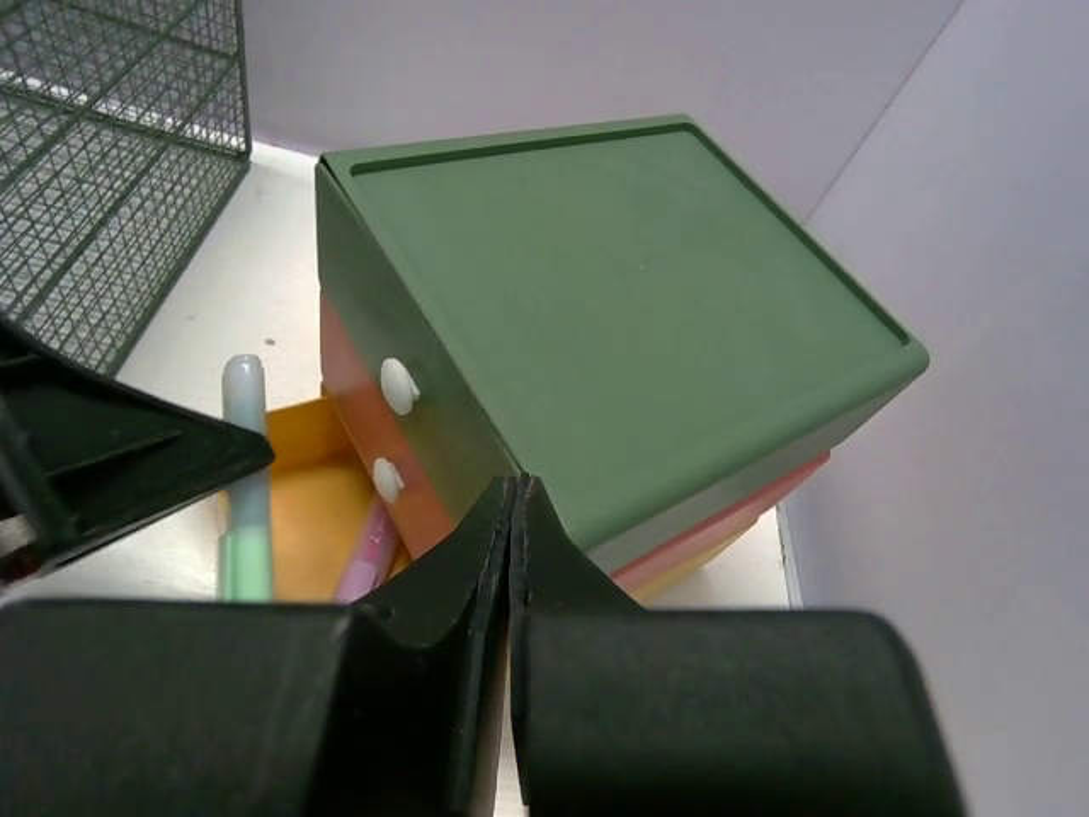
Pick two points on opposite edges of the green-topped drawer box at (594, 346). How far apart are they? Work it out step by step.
Real size: about 26.9 cm
Edge pixels: (325, 374), (891, 317)
Size in the image = sqrt((891 - 325)^2 + (374 - 317)^2) = 569 px
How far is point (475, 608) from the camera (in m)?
0.079
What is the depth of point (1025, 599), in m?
0.340
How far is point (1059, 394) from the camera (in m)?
0.346
